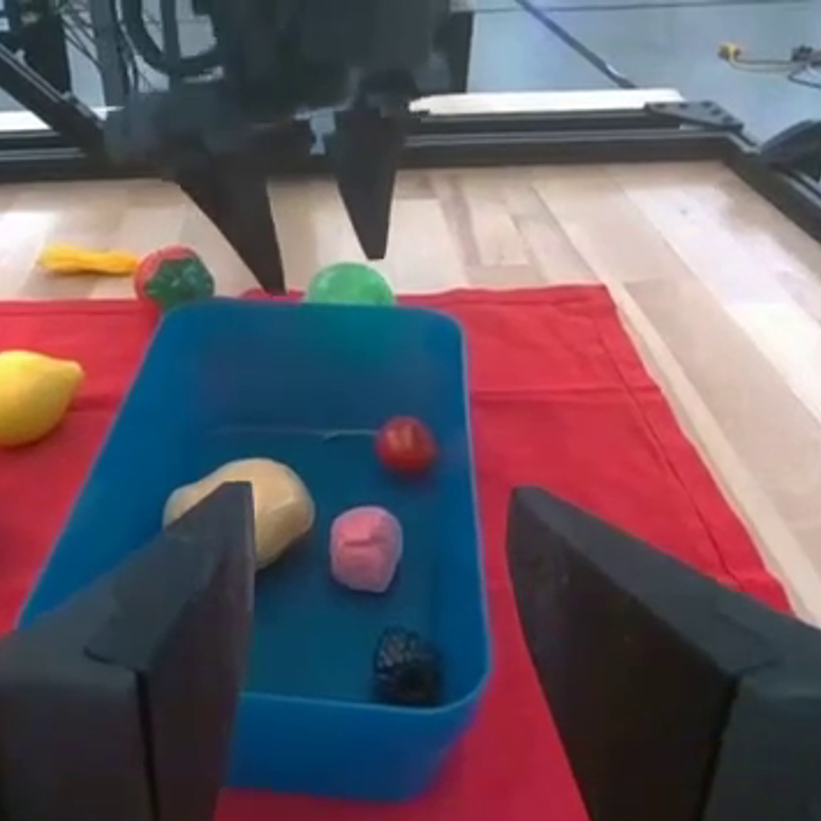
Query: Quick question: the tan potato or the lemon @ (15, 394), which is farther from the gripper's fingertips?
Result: the lemon
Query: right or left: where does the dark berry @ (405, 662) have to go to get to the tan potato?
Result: left
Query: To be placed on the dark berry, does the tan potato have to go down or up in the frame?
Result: down
